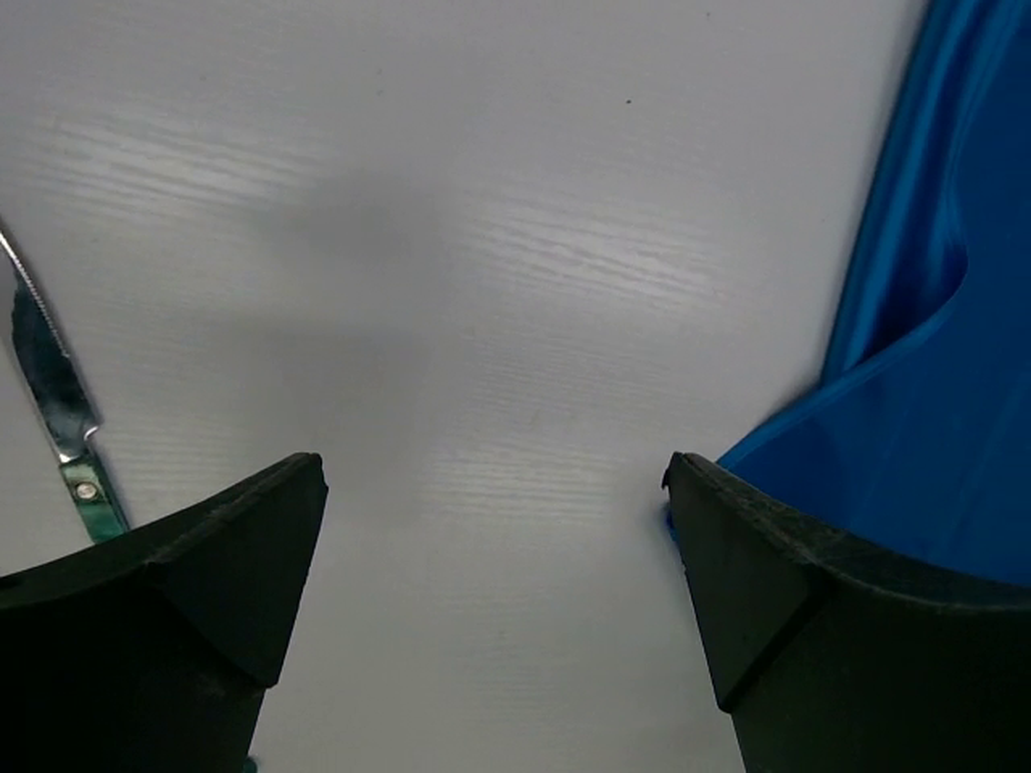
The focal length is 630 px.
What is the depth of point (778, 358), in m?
0.325
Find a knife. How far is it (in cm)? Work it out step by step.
Location: (41, 355)
Edges: (31, 393), (77, 373)
Span in the image = √((77 - 31)² + (393 - 373)²) = 50 px
Real span ≈ 1.7 cm
Distance from the camera = focal length × real span / span in the image = 630 × 1.7 / 50 = 21.4 cm
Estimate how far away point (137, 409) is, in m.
0.240
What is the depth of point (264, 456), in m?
0.259
